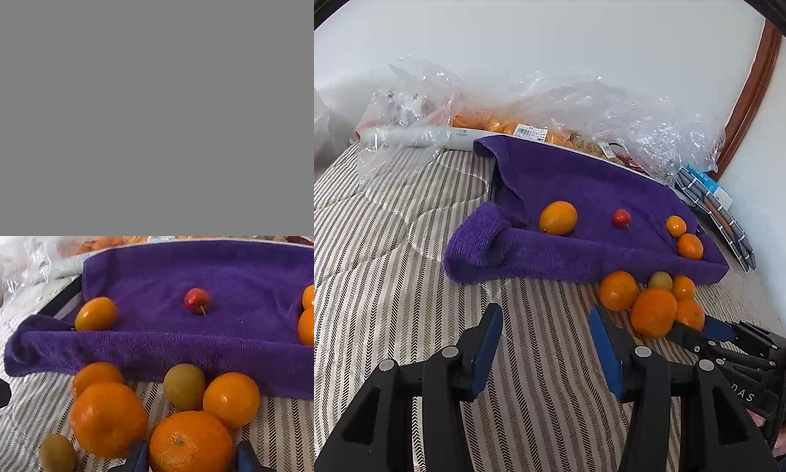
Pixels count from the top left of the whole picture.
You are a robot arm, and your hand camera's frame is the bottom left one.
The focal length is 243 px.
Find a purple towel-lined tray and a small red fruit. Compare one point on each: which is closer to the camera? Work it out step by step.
Purple towel-lined tray: at (266, 373), depth ≈ 13.8 cm
Small red fruit: at (197, 300), depth ≈ 20.2 cm
Depths: 13.8 < 20.2
Closer: purple towel-lined tray
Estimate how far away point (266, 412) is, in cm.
14.4
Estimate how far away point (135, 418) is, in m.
0.119
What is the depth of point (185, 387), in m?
0.140
